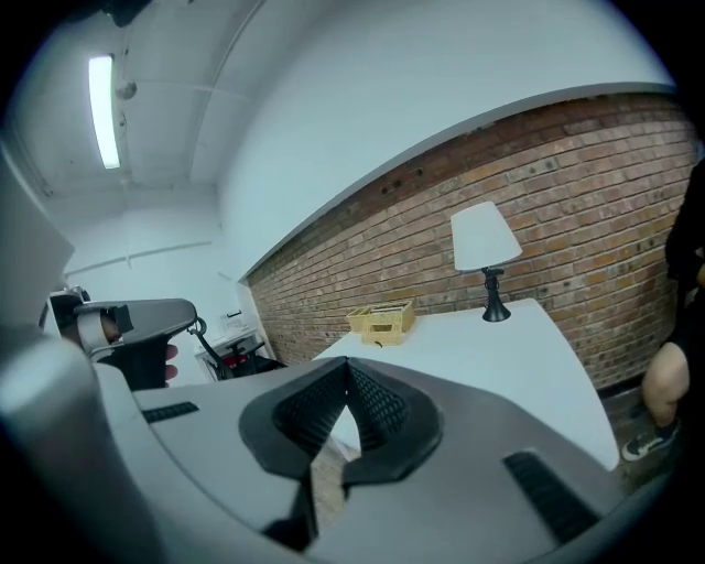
What's farther from the viewpoint: pixel <220, 275> or the small tan holder at pixel <381, 321>?

pixel <220, 275>

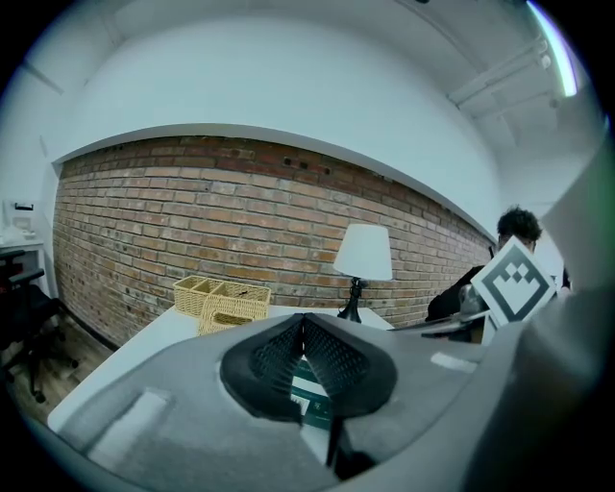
What's farther from the viewpoint: pixel <259, 189> or pixel <427, 215>?

pixel <427, 215>

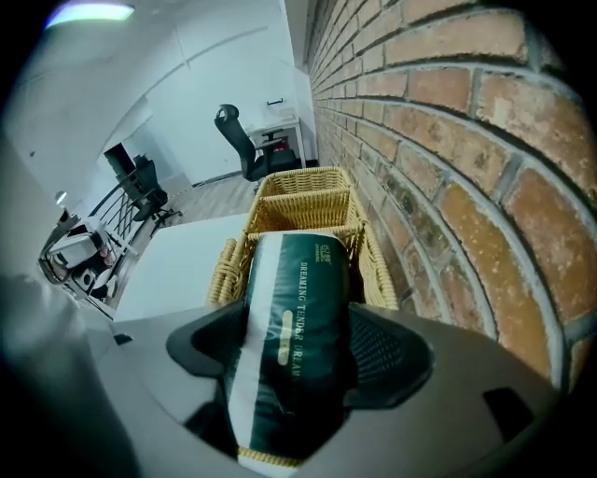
What's farther from the viewpoint: pixel <403, 181> or the dark green tissue pack at pixel <294, 308>?

pixel <403, 181>

